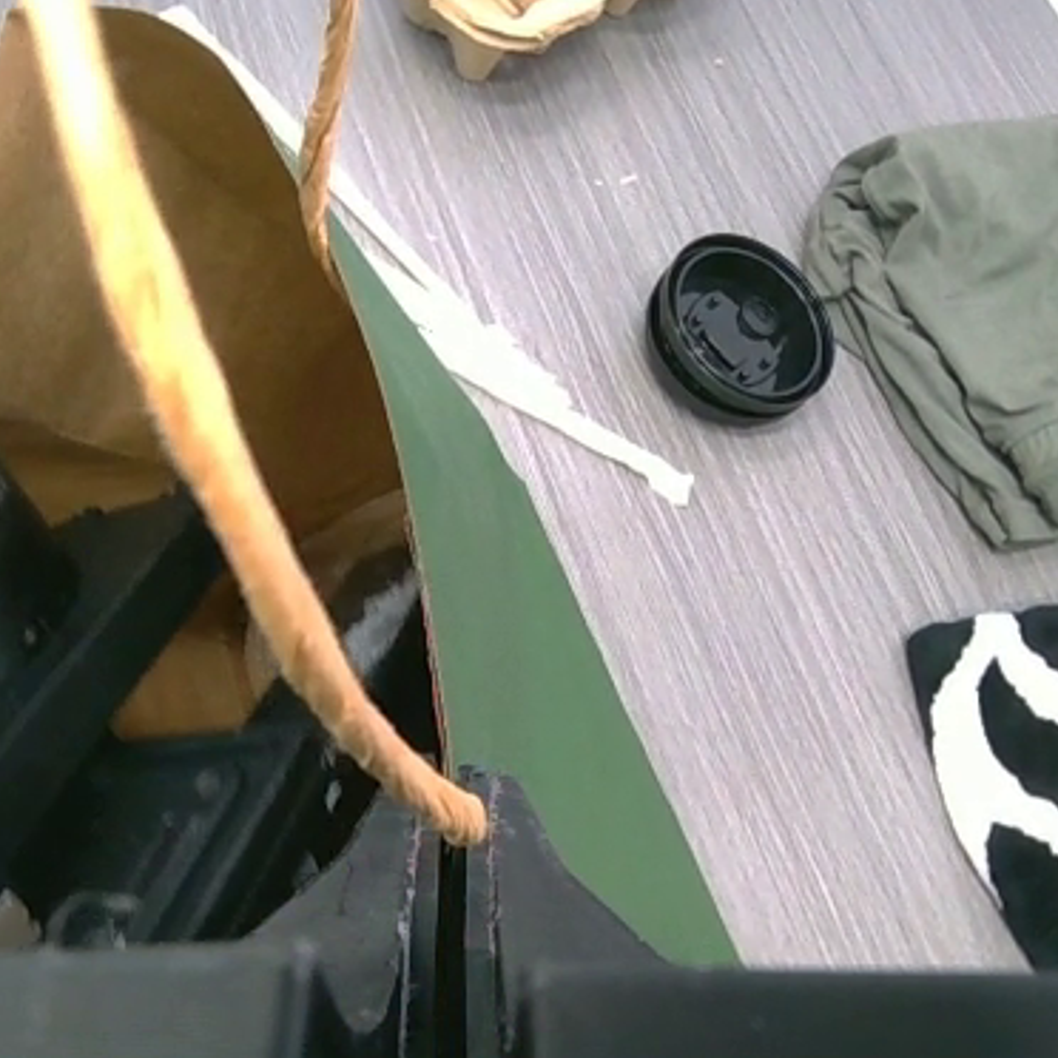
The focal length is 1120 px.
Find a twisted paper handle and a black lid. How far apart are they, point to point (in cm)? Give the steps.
Twisted paper handle: pixel (140, 268), depth ~ 6.2 cm
Black lid: pixel (740, 328), depth ~ 53.0 cm
Gap in the image plane ~ 19.9 cm
Depth gap = 53.0 - 6.2 = 46.8 cm
Distance = sqrt(gap in the image plane**2 + depth gap**2) = sqrt(19.9**2 + 46.8**2) = 50.9 cm
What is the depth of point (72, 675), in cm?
14.4
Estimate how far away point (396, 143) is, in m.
0.54
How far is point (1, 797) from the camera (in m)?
0.13
